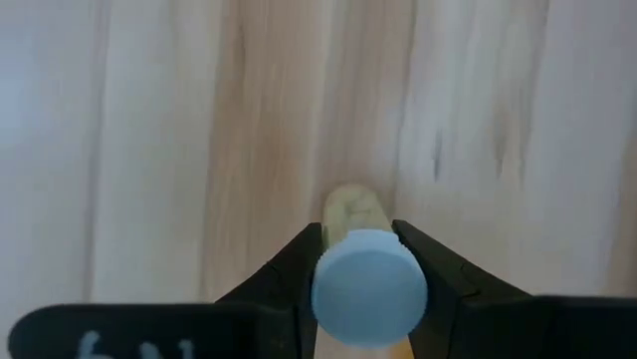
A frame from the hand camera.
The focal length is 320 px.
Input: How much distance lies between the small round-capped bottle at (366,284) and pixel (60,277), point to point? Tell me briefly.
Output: Around 13.4 cm, point to point.
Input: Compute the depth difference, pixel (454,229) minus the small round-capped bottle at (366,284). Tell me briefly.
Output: Depth difference is 6.3 cm.
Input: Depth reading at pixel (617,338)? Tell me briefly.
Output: Maybe 3.6 cm.
